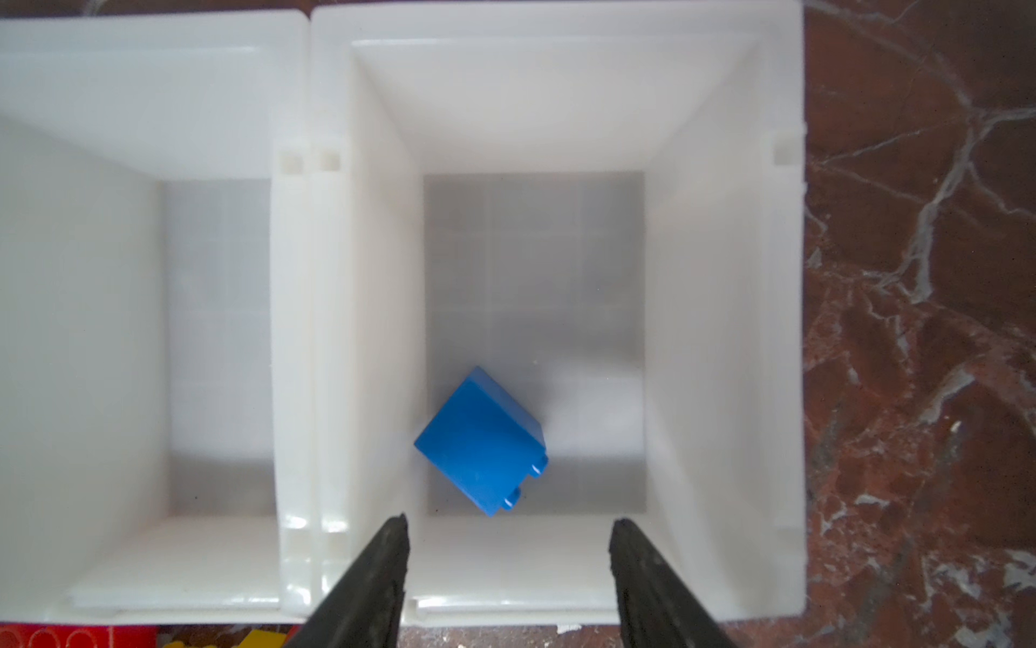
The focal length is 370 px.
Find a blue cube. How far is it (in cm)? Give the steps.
Location: (480, 439)
Opposite edges: (444, 404), (523, 478)
Size in pixels = √((523 − 444)² + (478 − 404)²) = 108 px
Physical size ≈ 3.8 cm
Distance = focal length × physical size / size in pixels = 370 × 3.8 / 108 = 13.0 cm
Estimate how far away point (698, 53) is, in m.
0.092
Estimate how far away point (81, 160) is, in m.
0.135
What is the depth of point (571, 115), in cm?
11.8
